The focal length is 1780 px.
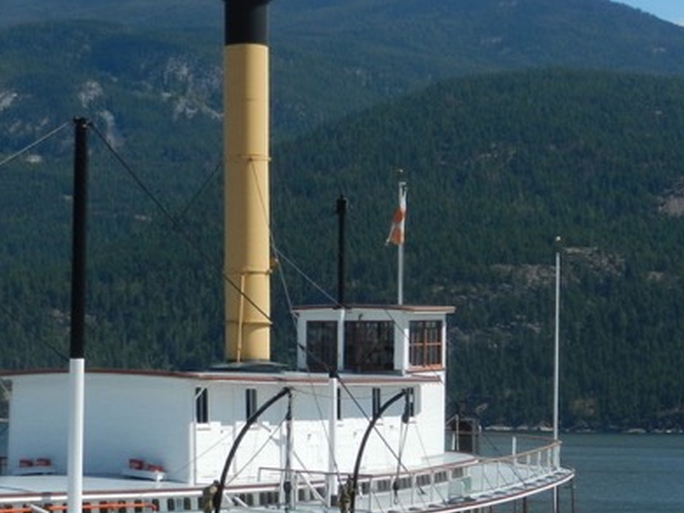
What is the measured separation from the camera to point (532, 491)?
1505 inches

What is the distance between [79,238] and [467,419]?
1732 cm

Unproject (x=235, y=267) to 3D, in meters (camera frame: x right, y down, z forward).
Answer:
(-2.28, 0.23, 38.02)

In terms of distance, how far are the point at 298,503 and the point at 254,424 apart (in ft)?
5.35

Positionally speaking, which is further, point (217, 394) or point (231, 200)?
point (231, 200)

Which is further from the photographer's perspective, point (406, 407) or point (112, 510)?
point (406, 407)

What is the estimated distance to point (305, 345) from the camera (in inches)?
1539

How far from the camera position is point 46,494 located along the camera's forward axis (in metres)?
27.3

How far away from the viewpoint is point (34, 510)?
2650cm

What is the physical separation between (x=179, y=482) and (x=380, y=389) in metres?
7.16

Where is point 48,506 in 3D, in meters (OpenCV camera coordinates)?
(-4.48, 3.81, 26.94)

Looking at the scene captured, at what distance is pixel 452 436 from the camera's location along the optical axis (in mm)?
43449

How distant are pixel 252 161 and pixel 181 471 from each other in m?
9.47

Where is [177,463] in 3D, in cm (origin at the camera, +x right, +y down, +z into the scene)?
(-288, 361, 3102)

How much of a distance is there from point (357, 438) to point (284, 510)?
16.4ft

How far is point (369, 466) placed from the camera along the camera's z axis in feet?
118

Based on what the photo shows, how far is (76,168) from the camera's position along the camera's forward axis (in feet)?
95.7

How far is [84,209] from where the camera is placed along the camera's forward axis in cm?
2868

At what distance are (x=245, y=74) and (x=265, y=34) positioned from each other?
1550 millimetres

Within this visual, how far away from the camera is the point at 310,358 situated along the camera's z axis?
39.3 meters

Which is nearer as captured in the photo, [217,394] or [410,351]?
[217,394]
